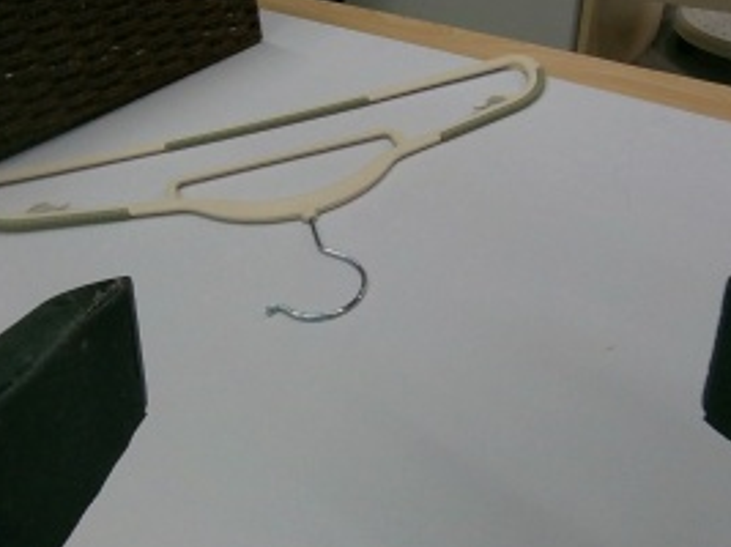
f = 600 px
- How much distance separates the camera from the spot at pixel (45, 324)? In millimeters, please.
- 75 mm
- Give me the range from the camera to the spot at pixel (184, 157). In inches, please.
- 16 in
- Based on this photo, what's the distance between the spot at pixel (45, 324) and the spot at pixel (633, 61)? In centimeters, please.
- 202 cm
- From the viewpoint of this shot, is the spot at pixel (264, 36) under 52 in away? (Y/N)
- Y
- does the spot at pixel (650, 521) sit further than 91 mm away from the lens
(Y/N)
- Y
